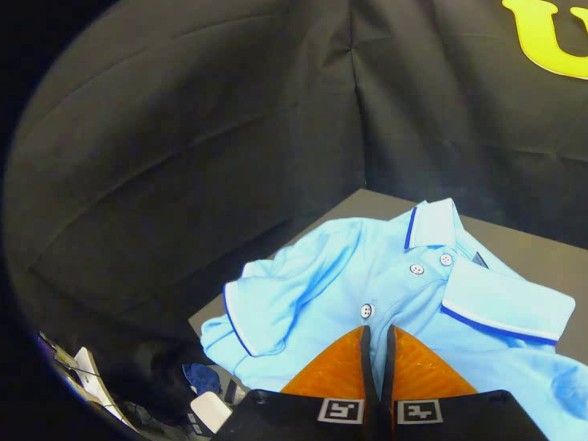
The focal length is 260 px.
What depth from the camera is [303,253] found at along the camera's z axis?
0.240 meters

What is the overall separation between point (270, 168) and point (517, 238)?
61.2 centimetres

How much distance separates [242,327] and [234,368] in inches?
1.55

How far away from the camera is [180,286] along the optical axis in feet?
2.420

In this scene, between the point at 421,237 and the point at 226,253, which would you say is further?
the point at 226,253

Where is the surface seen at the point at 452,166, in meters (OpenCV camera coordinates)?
(0.453, -0.192, 0.648)

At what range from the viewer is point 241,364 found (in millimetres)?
167

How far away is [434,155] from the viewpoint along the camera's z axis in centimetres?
66.7

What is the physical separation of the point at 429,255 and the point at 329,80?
0.670 meters

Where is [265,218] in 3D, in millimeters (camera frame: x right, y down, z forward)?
(-85, -8, 760)

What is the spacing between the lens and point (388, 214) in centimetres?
32.9

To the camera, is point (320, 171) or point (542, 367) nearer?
point (542, 367)

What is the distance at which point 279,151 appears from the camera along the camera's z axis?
2.269ft

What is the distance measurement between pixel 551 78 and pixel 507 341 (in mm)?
709

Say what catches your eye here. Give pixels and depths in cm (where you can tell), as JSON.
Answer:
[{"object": "light blue polo shirt", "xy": [347, 279]}, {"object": "dark grey table", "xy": [578, 279], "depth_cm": 12.7}, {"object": "black cloth wall", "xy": [202, 113], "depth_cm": 57.7}]

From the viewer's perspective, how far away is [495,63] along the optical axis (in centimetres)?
39.6

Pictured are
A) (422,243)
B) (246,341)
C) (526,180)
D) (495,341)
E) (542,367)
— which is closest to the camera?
(542,367)

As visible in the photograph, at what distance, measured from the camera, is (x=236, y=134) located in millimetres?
633
